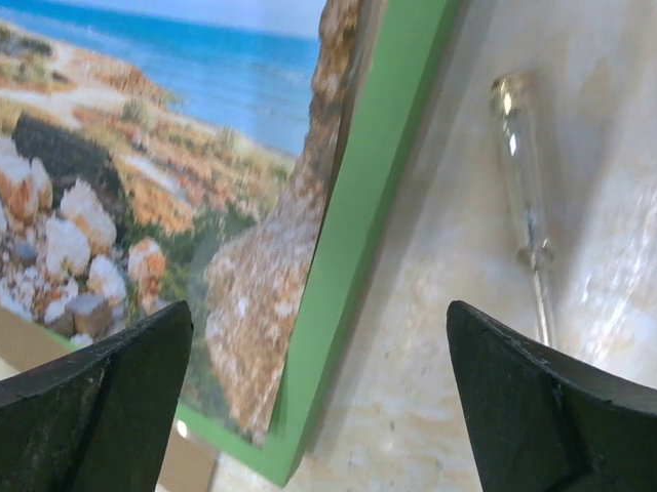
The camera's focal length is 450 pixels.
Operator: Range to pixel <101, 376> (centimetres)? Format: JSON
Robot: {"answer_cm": 8.7}
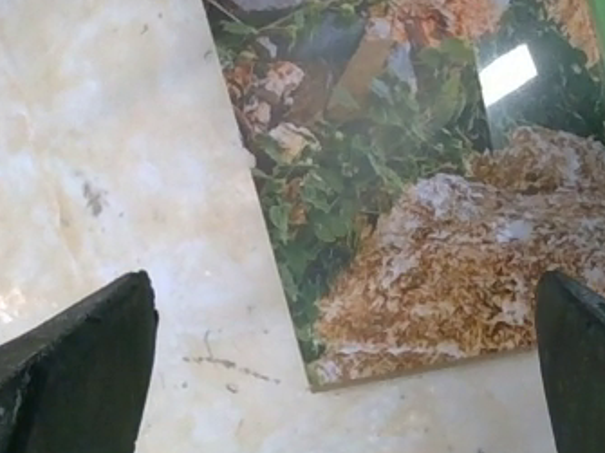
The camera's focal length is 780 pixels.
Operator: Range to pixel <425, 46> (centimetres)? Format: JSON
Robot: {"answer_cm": 21.6}
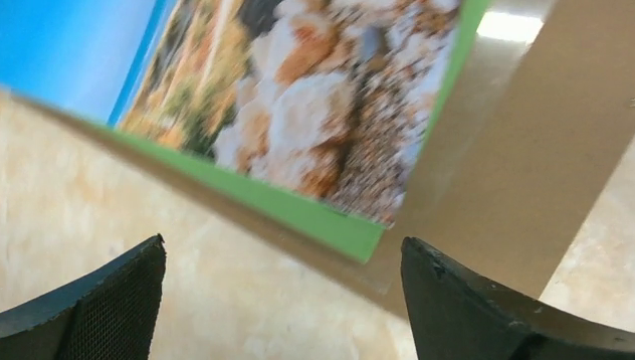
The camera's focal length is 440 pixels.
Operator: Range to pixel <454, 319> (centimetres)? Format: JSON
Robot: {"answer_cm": 10.4}
